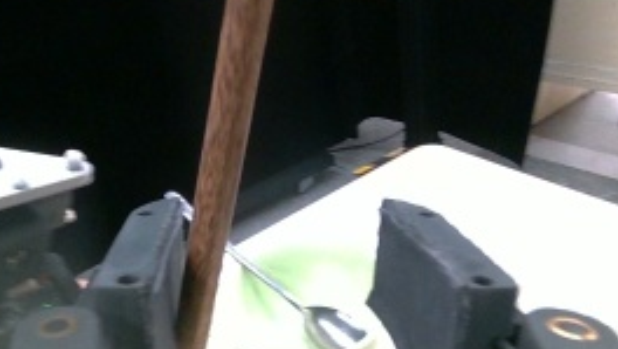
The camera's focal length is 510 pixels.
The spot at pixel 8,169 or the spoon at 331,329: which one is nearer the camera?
the spot at pixel 8,169
